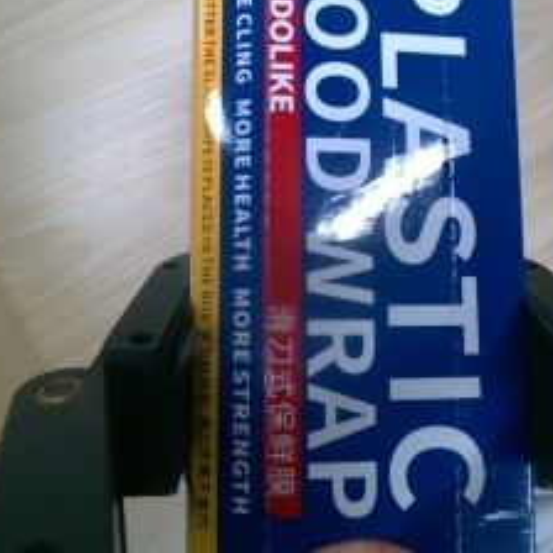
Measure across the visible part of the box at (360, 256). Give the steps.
True span ≈ 5.4 cm
Edge pixels: (193, 256), (522, 256)
Apparent span = 522 - 193 = 329 px
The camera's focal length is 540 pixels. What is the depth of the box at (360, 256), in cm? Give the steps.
Depth = focal length · true span / apparent span = 540 · 5.4 / 329 = 8.9 cm
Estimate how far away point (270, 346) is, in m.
0.084
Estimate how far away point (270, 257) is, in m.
0.085
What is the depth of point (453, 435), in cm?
8.3
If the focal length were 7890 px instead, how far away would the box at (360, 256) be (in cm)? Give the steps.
Depth = focal length · true span / apparent span = 7890 · 5.4 / 329 = 129.5 cm
